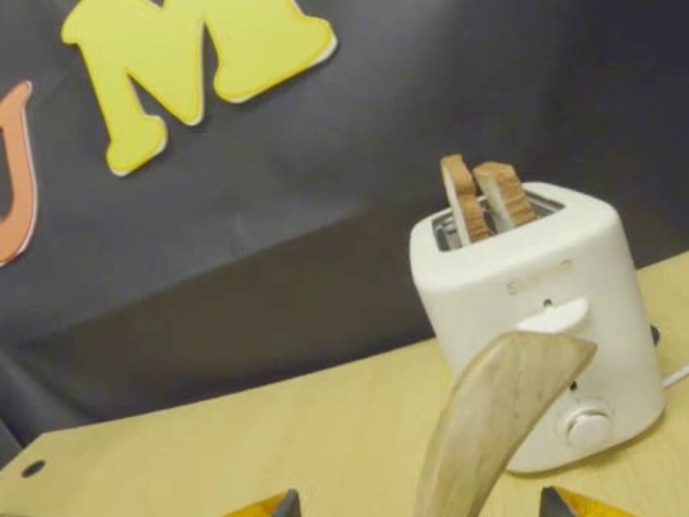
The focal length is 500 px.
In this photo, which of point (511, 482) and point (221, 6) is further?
point (221, 6)

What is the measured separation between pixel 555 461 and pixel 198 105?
556 mm

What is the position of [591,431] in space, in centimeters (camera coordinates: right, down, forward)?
(14.9, 11.7, 25.8)

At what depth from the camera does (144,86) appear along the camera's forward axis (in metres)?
0.58

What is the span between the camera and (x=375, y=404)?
47.2 centimetres

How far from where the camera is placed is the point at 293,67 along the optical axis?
508 millimetres

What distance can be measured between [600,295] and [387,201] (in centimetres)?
30.9

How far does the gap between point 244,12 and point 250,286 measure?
0.38m

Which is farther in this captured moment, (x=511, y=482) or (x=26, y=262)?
(x=26, y=262)

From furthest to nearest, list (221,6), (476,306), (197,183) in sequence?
(197,183)
(221,6)
(476,306)

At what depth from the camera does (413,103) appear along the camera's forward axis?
48.5cm

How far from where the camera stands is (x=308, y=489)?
0.37 metres

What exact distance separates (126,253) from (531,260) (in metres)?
0.59

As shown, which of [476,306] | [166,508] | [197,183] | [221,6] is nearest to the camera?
[476,306]

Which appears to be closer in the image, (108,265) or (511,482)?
(511,482)

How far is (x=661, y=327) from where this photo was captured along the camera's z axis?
0.37 meters

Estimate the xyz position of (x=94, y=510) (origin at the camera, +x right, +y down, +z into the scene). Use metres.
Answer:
(-0.315, 0.324, 0.468)

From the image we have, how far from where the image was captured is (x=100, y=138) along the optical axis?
0.63 m

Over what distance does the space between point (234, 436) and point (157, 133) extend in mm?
430

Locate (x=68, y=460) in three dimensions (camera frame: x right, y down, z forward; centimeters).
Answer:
(-46.7, 34.9, 65.8)

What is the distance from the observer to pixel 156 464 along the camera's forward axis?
0.53 meters

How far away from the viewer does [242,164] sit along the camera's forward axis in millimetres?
570

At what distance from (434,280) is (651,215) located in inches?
13.88
